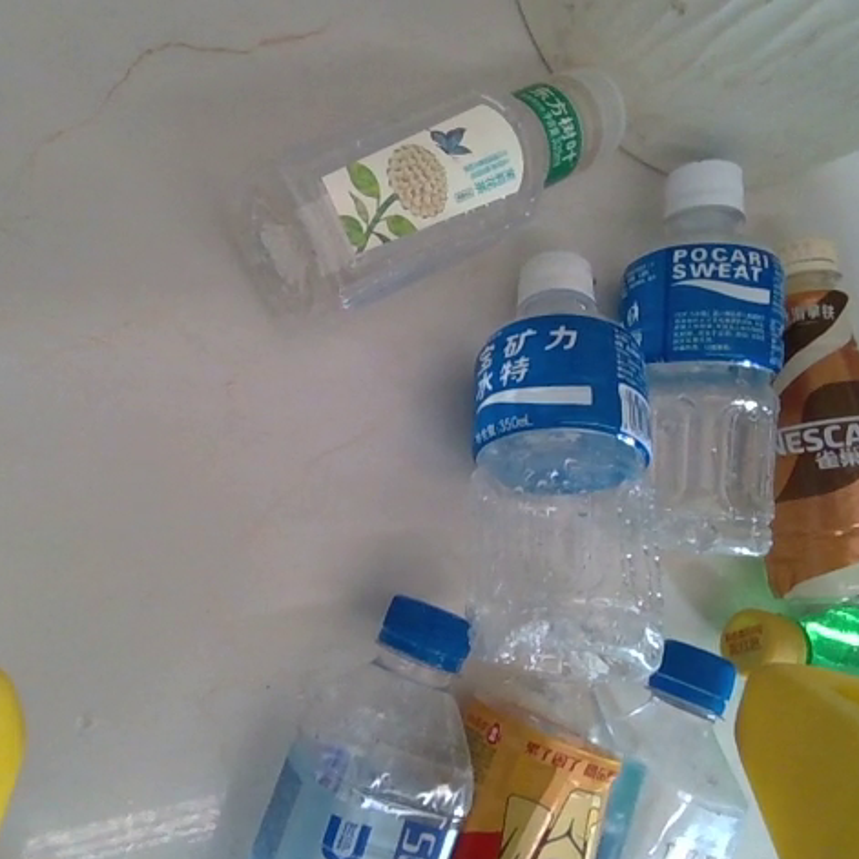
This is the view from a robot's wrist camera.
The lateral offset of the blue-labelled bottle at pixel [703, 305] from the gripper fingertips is 0.126m to the right.
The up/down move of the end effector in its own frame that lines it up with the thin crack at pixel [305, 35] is 0.094m up.
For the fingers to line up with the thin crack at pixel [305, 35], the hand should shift 0.028m to the left.
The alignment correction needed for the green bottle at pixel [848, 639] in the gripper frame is 0.200m to the right and 0.133m down.
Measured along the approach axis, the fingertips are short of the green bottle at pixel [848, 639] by 0.163m.
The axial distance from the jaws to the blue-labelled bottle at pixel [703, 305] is 0.199m.
